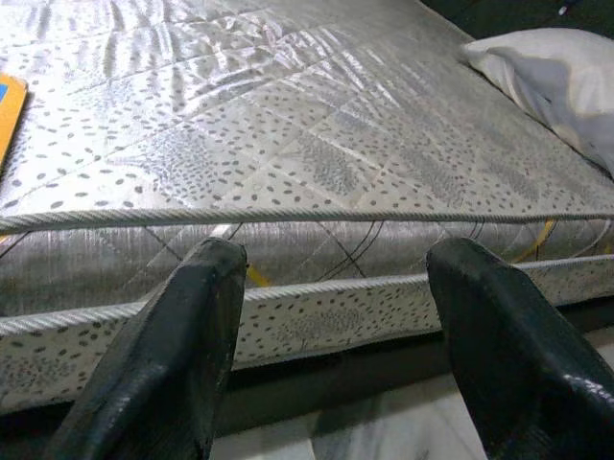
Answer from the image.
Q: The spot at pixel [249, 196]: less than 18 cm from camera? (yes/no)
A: No.
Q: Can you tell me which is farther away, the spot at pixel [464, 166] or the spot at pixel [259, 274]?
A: The spot at pixel [464, 166].
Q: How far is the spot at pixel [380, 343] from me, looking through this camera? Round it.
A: 51 cm.
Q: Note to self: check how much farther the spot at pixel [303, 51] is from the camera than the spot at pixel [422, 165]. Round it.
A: 18 cm.
